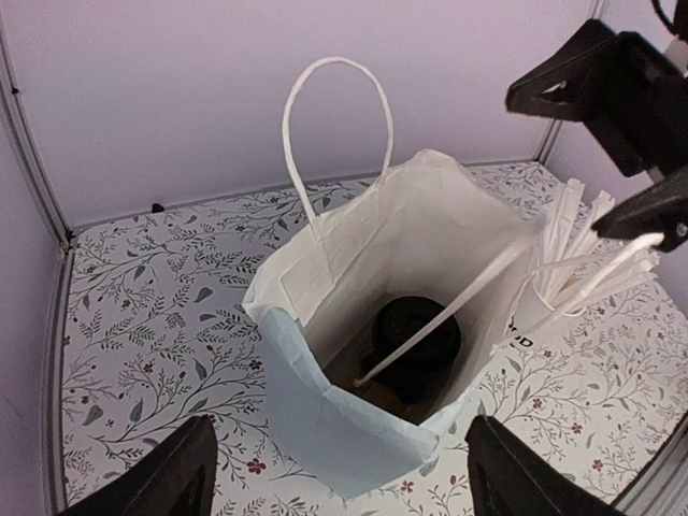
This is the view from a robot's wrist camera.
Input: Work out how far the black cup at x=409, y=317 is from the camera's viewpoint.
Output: Looks like 0.347 meters.
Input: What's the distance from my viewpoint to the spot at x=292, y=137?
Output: 0.636 meters or so.
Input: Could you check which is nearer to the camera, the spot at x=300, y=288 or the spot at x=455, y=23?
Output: Looks like the spot at x=300, y=288.
